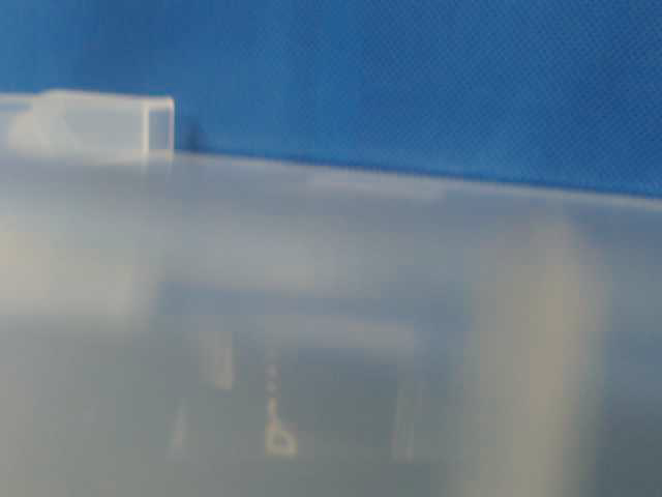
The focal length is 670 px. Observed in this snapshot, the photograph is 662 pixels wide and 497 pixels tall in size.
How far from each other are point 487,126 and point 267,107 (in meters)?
0.056

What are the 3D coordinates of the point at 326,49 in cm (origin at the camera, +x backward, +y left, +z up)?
(-16.6, 0.0, 5.1)

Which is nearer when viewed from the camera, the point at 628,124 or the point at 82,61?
the point at 628,124

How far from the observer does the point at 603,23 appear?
148 millimetres

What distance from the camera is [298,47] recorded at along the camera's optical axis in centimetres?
16.7

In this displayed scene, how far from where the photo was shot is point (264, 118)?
174 mm

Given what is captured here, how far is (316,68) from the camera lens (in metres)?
0.167

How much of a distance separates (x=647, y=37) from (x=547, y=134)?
0.093 ft

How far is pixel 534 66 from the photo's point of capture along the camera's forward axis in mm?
154

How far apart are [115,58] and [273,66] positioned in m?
0.048

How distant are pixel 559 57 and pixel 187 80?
9.5cm

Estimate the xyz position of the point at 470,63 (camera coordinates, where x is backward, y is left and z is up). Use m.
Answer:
(-0.158, -0.034, 0.046)

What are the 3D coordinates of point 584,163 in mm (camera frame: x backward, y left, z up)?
(-164, -63, 23)

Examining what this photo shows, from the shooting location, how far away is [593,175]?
165 mm

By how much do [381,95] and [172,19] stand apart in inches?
2.31

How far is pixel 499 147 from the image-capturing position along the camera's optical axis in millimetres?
161

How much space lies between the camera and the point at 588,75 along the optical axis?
0.152 meters

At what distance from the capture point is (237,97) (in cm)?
17.5
